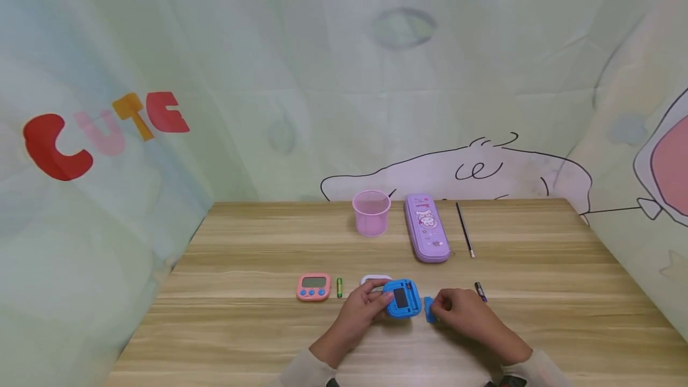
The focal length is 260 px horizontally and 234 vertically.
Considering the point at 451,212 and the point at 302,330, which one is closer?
the point at 302,330

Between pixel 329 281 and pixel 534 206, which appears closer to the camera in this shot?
pixel 329 281

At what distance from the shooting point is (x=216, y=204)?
0.732 meters

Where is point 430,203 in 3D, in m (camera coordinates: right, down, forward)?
(0.197, 0.029, 0.684)

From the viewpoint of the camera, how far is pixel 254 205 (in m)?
0.733

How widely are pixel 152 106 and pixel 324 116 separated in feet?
1.131

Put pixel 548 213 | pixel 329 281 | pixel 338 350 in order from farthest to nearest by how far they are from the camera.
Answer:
pixel 548 213 > pixel 329 281 > pixel 338 350

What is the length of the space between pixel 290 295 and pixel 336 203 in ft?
0.970

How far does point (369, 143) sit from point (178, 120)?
41.7 centimetres

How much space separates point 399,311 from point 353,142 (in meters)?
0.394

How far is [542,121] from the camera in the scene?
0.570 m

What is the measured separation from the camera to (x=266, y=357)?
1.475 feet

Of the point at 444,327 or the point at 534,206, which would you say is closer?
the point at 444,327

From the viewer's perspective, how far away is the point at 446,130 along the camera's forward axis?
1.922 ft

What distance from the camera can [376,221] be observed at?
65.1 centimetres

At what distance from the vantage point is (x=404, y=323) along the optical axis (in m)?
0.499

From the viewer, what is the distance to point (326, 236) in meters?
0.657

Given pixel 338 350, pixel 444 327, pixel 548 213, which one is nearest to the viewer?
pixel 338 350

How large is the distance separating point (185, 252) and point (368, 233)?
1.433 feet

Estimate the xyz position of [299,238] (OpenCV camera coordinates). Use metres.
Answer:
(-0.136, 0.122, 0.651)

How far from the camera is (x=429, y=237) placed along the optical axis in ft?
1.972

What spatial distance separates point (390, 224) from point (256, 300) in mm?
361

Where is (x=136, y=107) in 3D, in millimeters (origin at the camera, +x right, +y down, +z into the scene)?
(-422, -186, 509)
